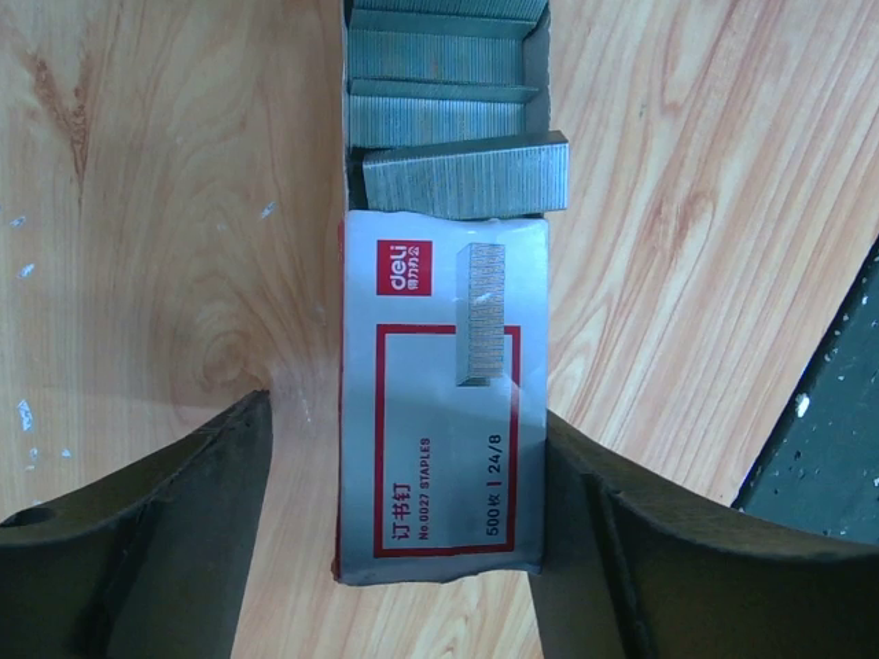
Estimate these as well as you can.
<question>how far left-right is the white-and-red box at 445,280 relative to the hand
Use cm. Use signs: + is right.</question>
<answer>1.1</answer>
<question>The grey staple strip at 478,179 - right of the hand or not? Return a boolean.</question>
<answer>true</answer>
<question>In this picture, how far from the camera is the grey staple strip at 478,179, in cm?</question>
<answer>10.3</answer>
